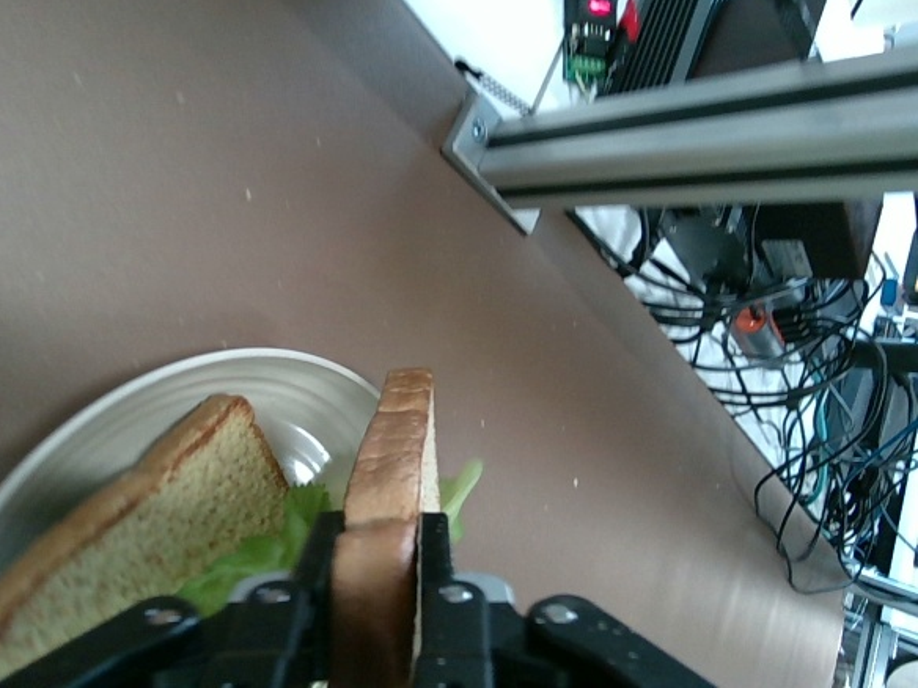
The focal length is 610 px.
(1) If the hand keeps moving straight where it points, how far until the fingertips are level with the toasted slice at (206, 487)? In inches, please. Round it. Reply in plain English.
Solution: In the pointing direction, the distance still to close between the jaws and the toasted slice at (206, 487) is 2in.
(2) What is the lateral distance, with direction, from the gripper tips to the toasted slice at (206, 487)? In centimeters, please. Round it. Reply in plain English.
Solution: To line the gripper up with the toasted slice at (206, 487), it needs to move 7cm to the left.
